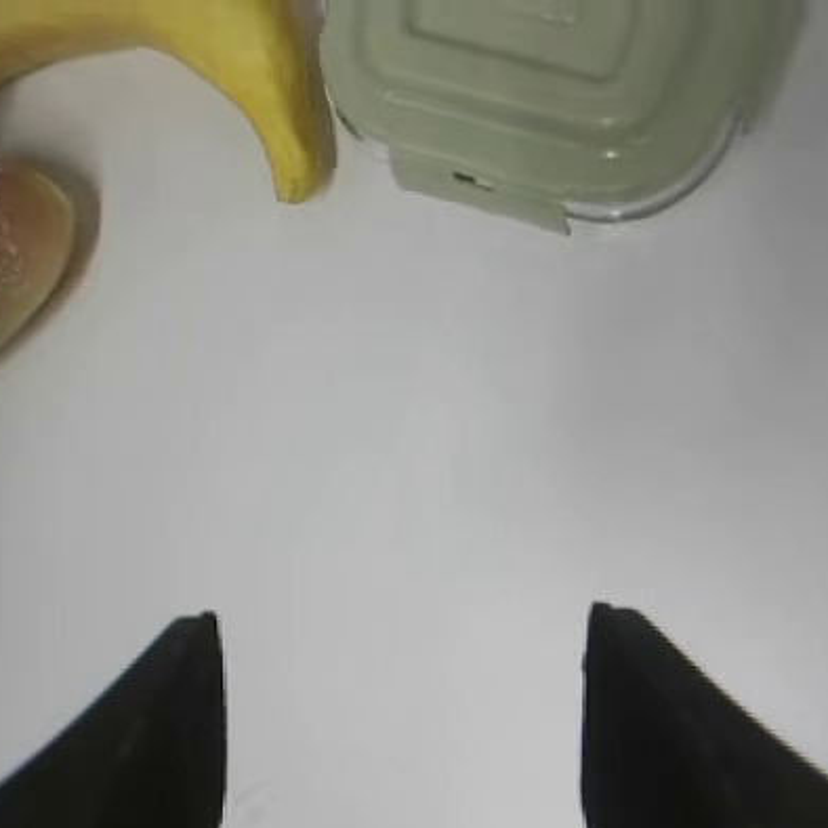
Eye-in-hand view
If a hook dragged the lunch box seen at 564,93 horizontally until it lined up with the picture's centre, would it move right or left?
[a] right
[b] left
b
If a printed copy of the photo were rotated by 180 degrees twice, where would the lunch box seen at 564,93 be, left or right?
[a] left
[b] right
b
